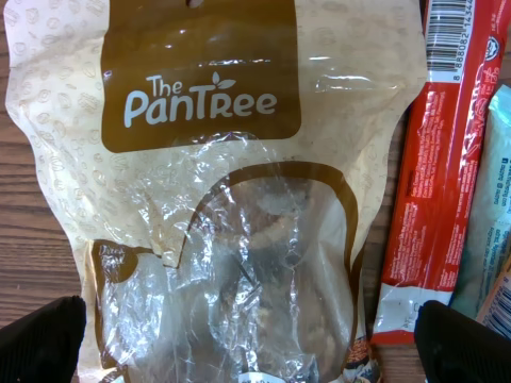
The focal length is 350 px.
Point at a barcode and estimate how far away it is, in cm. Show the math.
Position in the image: (458, 33)
Endpoints: (426, 39), (468, 42)
Apparent size = √((468 - 426)² + (42 - 39)²) = 42 px
Physical size ≈ 1.5 cm
Depth = focal length × physical size / apparent size = 350 × 1.5 / 42 = 12.5 cm
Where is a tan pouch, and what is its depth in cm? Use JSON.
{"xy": [203, 160], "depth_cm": 11.8}
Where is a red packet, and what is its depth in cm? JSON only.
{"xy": [437, 171], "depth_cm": 12.9}
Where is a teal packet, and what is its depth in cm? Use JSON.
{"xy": [507, 176], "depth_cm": 11.6}
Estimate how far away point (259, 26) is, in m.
0.11
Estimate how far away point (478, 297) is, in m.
0.13
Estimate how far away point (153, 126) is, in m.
0.12
